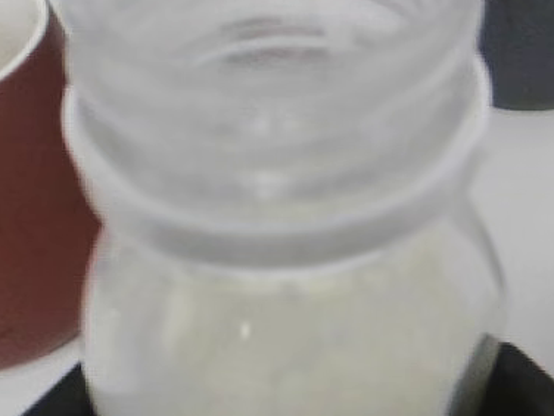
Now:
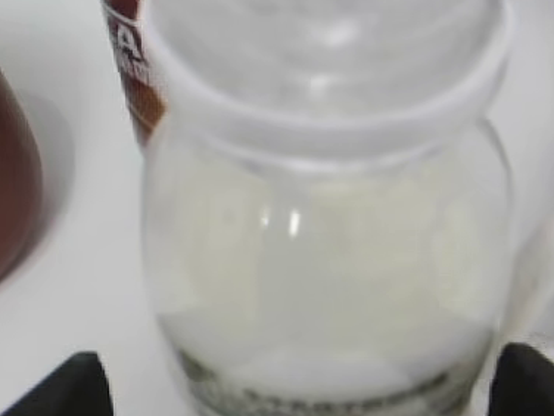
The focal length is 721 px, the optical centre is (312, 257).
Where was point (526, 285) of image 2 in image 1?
out of view
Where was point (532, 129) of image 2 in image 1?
out of view
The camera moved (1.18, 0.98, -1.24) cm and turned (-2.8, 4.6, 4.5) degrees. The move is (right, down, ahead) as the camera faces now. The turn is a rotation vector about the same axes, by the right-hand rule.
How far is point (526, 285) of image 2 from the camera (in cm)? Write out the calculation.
Match in image 1: out of view, so can't triangulate
Depth by eye: about 14.2 cm
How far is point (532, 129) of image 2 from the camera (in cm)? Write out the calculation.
Match in image 1: out of view, so can't triangulate
Depth by eye: about 25.9 cm
